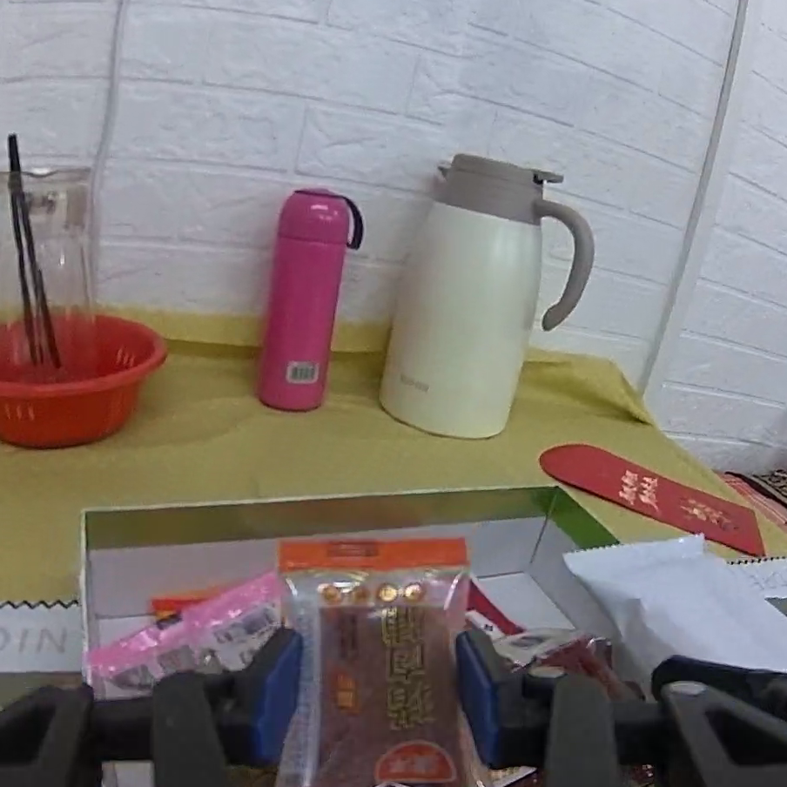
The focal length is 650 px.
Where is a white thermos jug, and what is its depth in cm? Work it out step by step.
Location: (475, 299)
Edges: (402, 273), (557, 325)
Size in pixels = √((557 - 402)² + (325 - 273)²) = 163 px
Actual size ≈ 14.9 cm
Distance = focal length · actual size / size in pixels = 650 · 14.9 / 163 = 59.4 cm
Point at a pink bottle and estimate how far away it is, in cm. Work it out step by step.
Location: (306, 299)
Edges: (268, 293), (337, 307)
Size in pixels = √((337 - 268)² + (307 - 293)²) = 70 px
Actual size ≈ 6.2 cm
Distance = focal length · actual size / size in pixels = 650 · 6.2 / 70 = 57.6 cm
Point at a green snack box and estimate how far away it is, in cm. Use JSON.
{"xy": [323, 504], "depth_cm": 33.0}
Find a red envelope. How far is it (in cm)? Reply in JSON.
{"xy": [654, 495], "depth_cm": 57.4}
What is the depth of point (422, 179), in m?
0.594
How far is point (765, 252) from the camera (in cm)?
76.1
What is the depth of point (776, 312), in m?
0.823
